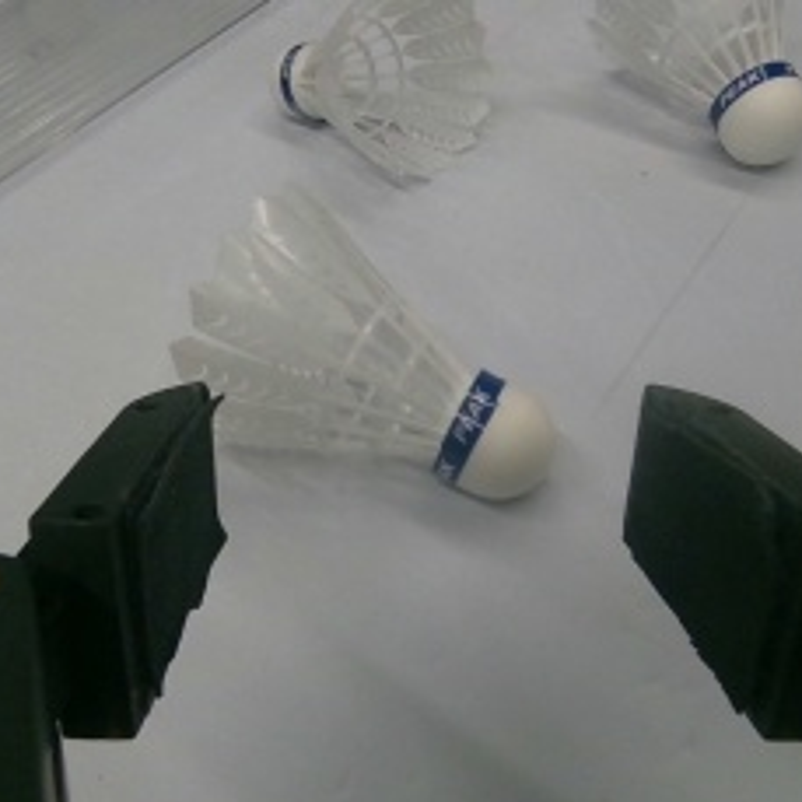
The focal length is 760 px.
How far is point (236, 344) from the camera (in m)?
0.155
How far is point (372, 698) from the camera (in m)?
0.150
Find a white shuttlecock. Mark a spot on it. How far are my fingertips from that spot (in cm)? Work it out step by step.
Where the fingertips would meet: pixel (423, 464), depth ~ 11.2 cm
White shuttlecock: pixel (334, 376), depth ~ 15.7 cm
Ahead = object depth - fingertip depth = 15.7 - 11.2 = 4.5 cm
Right of the fingertips ~ -1.5 cm
Down from the fingertips ~ -1.5 cm
Total distance = sqrt(ahead**2 + right**2 + down**2) = sqrt(4.5**2 + (-1.5)**2 + (-1.5)**2) = 5.0 cm
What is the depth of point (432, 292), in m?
0.221
